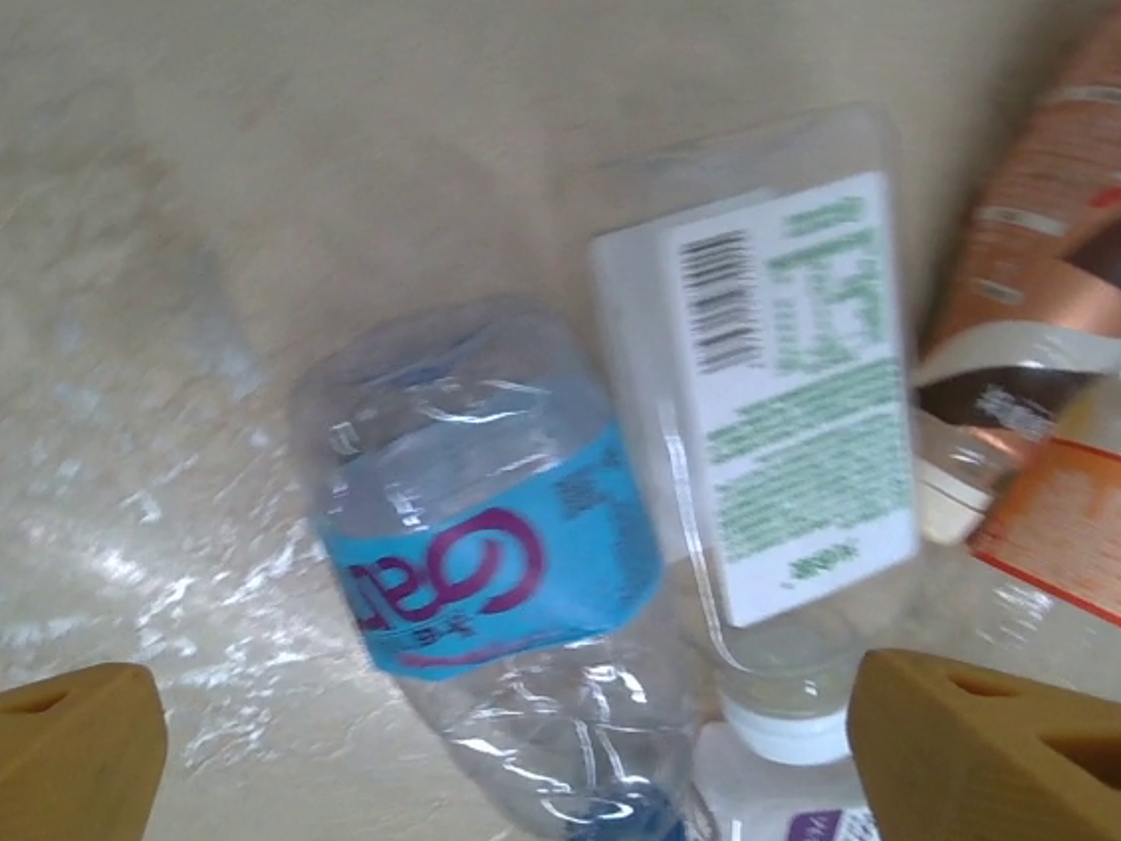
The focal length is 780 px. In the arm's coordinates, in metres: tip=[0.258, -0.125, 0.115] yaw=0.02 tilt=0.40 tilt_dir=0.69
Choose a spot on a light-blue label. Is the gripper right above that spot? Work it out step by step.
Light-blue label: at (554, 562)
Where the gripper would land: (409, 541)
Error right in the picture ≈ 0.027 m
Error up in the picture ≈ -0.007 m
Picture right, in the arm's axes = (cos(yaw), sin(yaw)) = (cos(0.02), sin(0.02)) = (1.000, 0.020)
Picture up, in the arm's axes = (-sin(yaw), cos(yaw)) = (-0.020, 1.000)
Move = error right × picture right + error up × picture up = 0.027 × (1.000, 0.020) + (-0.007) × (-0.020, 1.000) = (0.027, -0.006) m
New position = tip + move = (0.258, -0.125) + (0.027, -0.006) = (0.285, -0.131) m
Distance to move = √(0.027² + (-0.006)²) = 0.028 m
Lined up (within 0.02 m)? 0.028 ≥ 0.02, so no
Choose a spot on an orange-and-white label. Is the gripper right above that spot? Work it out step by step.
Orange-and-white label: at (1062, 528)
Where the gripper would land: (409, 541)
Error right in the picture ≈ 0.183 m
Error up in the picture ≈ -0.022 m
Picture right, in the arm's axes = (cos(yaw), sin(yaw)) = (cos(0.02), sin(0.02)) = (1.000, 0.020)
Picture up, in the arm's axes = (-sin(yaw), cos(yaw)) = (-0.020, 1.000)
Move = error right × picture right + error up × picture up = 0.183 × (1.000, 0.020) + (-0.022) × (-0.020, 1.000) = (0.183, -0.018) m
New position = tip + move = (0.258, -0.125) + (0.183, -0.018) = (0.441, -0.143) m
Distance to move = √(0.183² + (-0.018)²) = 0.184 m
Lined up (within 0.02 m)? 0.184 ≥ 0.02, so no
